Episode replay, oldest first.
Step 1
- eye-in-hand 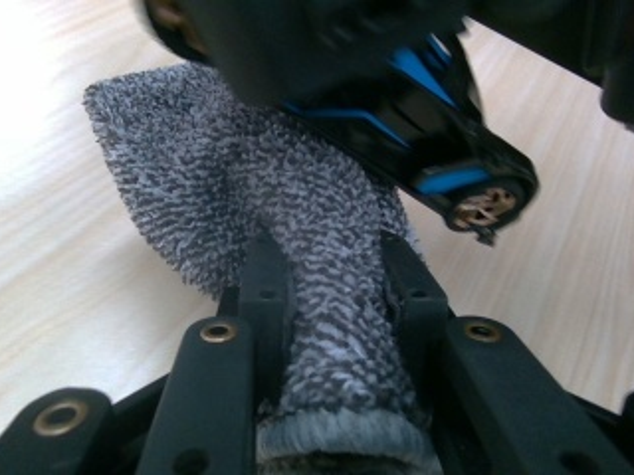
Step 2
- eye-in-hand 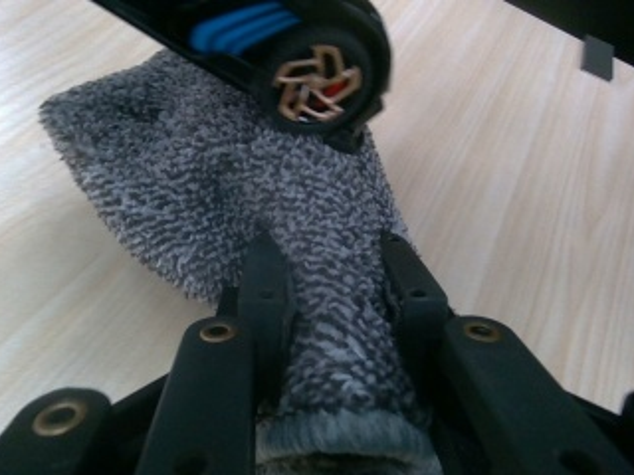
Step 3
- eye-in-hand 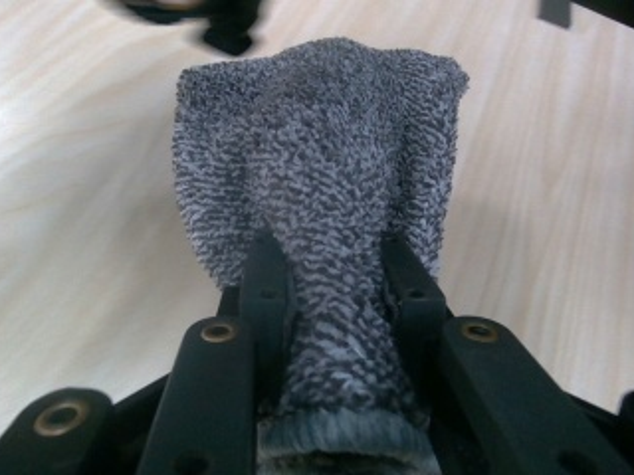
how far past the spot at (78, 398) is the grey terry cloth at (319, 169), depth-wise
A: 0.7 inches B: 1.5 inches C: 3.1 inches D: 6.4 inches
B: 1.5 inches
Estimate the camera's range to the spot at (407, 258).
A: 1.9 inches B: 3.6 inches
B: 3.6 inches
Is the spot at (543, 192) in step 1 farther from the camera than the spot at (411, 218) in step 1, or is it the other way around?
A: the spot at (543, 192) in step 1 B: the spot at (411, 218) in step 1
A: the spot at (543, 192) in step 1
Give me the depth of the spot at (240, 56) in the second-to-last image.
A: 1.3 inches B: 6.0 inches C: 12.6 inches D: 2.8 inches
D: 2.8 inches
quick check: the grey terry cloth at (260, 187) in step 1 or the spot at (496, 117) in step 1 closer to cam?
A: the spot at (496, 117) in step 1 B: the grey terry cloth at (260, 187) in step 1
B: the grey terry cloth at (260, 187) in step 1
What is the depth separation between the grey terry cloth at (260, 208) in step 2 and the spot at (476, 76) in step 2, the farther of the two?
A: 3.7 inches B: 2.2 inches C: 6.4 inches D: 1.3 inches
C: 6.4 inches
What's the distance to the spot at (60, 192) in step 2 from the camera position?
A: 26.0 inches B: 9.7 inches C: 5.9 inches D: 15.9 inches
C: 5.9 inches
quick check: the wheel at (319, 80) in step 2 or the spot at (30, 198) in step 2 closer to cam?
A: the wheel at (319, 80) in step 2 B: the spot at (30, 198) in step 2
A: the wheel at (319, 80) in step 2
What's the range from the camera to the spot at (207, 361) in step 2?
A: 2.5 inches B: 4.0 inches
A: 2.5 inches
